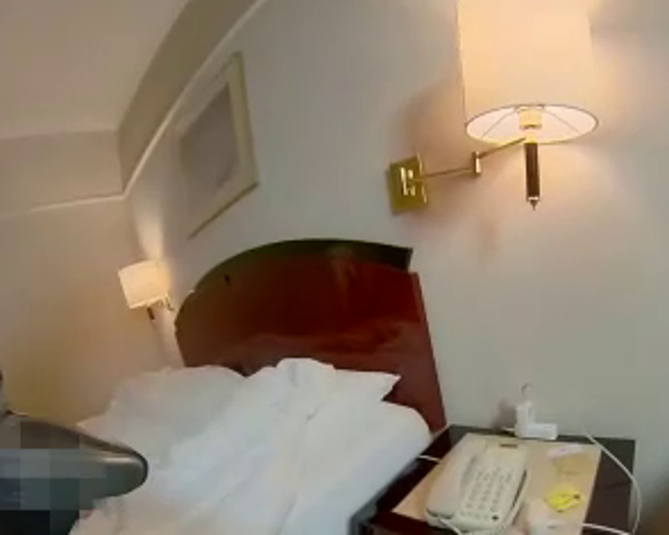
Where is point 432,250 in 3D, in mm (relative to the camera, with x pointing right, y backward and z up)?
(252, -899, 51)

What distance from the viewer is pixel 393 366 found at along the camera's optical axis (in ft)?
3.291

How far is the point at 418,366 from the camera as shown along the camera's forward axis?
93.9 centimetres

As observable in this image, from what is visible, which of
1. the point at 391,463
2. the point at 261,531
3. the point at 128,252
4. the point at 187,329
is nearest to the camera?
the point at 261,531

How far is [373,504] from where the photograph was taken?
59.9 centimetres

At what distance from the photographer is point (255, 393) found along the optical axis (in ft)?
2.785

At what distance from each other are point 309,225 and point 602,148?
0.903 meters

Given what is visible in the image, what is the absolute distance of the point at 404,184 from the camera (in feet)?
3.045

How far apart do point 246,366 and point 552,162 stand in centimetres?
153.7

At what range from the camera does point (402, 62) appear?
92.1 cm

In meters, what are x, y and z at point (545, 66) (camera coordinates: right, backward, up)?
(0.309, -0.481, 0.347)

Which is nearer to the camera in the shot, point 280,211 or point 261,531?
point 261,531

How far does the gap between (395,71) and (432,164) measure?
29.7cm

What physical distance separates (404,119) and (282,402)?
79.8cm

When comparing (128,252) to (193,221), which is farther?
(128,252)

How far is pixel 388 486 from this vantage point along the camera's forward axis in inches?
25.60

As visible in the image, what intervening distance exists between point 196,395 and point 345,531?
834 mm

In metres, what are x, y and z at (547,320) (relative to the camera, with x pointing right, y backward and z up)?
(0.480, -0.677, -0.101)

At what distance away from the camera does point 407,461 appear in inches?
30.47

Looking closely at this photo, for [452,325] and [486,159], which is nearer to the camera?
[486,159]

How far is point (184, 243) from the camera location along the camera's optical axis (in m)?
2.071

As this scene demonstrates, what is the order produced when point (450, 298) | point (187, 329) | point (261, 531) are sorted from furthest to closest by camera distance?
1. point (187, 329)
2. point (450, 298)
3. point (261, 531)

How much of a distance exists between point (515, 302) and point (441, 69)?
621 mm
